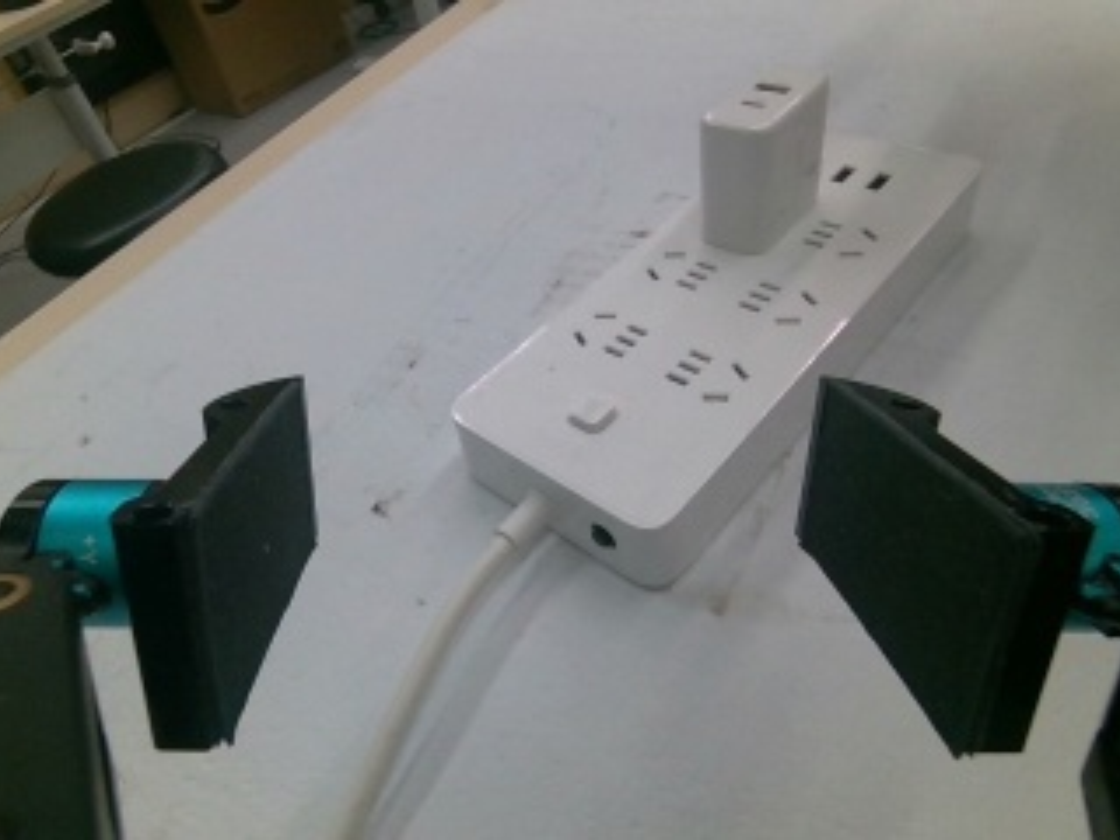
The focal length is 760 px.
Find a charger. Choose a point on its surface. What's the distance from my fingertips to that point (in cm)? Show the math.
Where the fingertips would meet: pixel (555, 470), depth ~ 11.4 cm
Charger: pixel (764, 155), depth ~ 25.1 cm
Ahead = object depth - fingertip depth = 25.1 - 11.4 = 13.7 cm
Right of the fingertips ~ 8.1 cm
Down from the fingertips ~ -9.5 cm
Straight-line distance = sqrt(ahead**2 + right**2 + down**2) = sqrt(13.7**2 + 8.1**2 + (-9.5)**2) = 18.5 cm
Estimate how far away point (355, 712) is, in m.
0.22
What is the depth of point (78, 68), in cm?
229.6
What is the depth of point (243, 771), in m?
0.21
